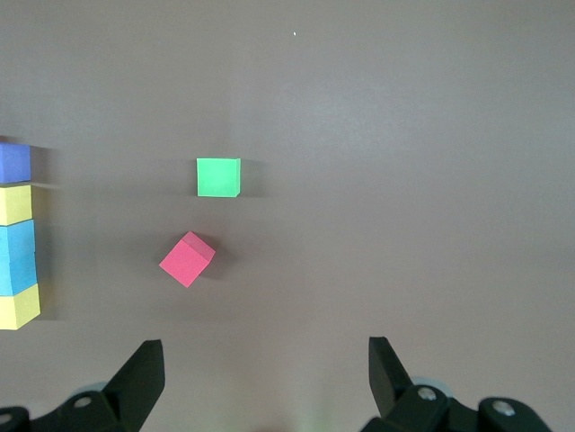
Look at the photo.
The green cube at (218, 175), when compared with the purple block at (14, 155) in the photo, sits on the right.
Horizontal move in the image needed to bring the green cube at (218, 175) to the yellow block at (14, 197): left.
